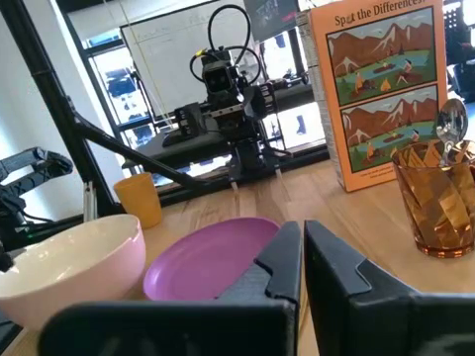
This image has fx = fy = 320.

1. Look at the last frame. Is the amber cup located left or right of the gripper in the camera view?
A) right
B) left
A
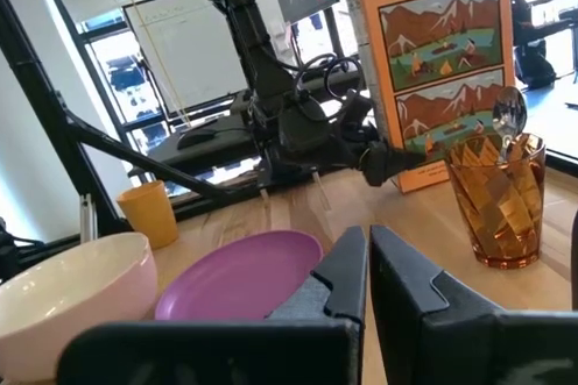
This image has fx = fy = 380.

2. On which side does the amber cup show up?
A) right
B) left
A
